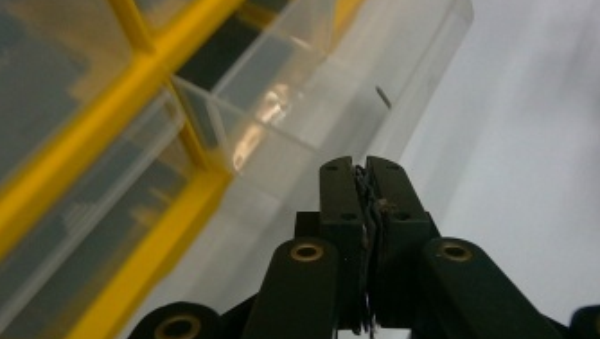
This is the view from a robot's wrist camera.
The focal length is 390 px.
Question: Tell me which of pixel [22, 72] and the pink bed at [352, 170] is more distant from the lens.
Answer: No pink bed in view

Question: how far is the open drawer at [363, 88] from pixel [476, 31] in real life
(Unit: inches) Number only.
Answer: 4.7

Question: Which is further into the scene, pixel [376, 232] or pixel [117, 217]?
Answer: pixel [117, 217]

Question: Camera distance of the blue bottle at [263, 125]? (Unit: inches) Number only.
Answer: Blue bottle not found

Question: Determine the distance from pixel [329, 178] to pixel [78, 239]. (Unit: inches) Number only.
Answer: 4.1

